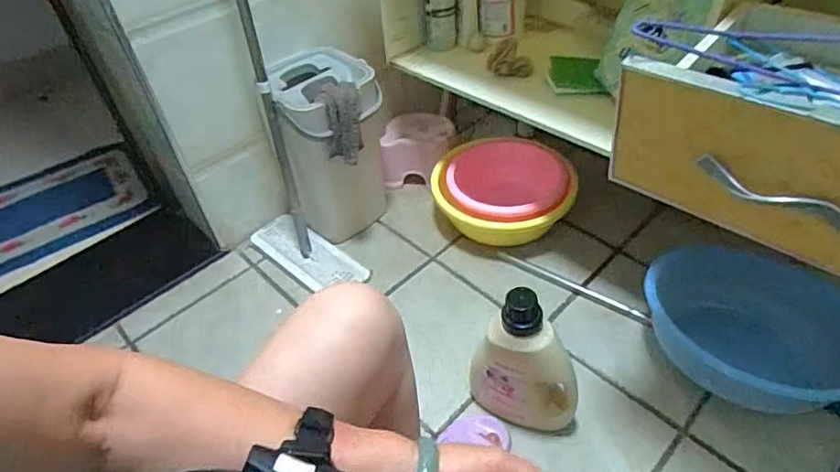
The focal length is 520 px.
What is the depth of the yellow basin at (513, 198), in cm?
125.6
